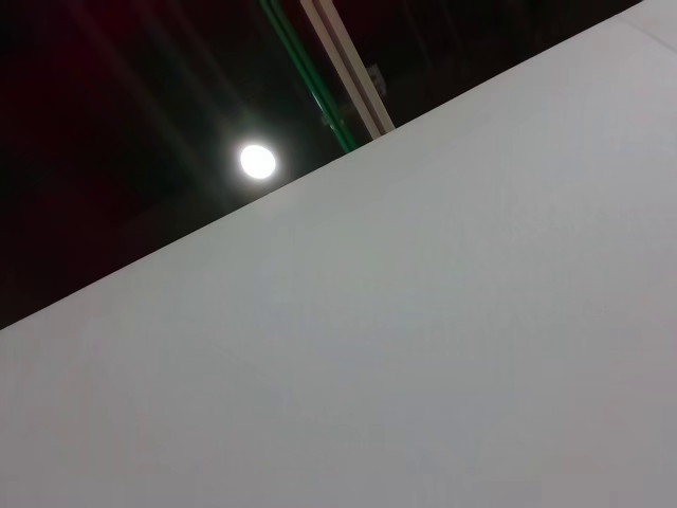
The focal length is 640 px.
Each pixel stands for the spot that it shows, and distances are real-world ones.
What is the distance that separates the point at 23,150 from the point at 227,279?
10.433 feet

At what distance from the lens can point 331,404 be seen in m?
0.717

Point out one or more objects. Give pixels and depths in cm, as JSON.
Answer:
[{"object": "white panel", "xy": [422, 348], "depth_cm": 72.3}, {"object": "lamp", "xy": [258, 161], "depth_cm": 382.6}]

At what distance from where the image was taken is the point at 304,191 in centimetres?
125.8

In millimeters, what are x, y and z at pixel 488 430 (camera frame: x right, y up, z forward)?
(132, -162, 597)

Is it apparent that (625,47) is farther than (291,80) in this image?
No

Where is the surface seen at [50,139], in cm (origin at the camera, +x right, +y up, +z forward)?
(-169.3, 66.7, 370.9)

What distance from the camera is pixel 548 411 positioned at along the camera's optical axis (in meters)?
0.586

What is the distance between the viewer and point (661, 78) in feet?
3.190

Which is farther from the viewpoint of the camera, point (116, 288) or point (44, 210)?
point (44, 210)

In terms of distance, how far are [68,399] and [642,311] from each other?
83.0 centimetres

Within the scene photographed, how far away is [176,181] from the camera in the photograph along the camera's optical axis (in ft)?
12.642

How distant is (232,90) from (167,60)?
1.240 ft

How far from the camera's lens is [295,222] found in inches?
45.46

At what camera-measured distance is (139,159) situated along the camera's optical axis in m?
3.785

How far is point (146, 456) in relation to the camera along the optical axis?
2.603ft

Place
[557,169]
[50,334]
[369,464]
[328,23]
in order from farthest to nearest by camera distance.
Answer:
[328,23], [50,334], [557,169], [369,464]

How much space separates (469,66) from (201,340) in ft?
10.657
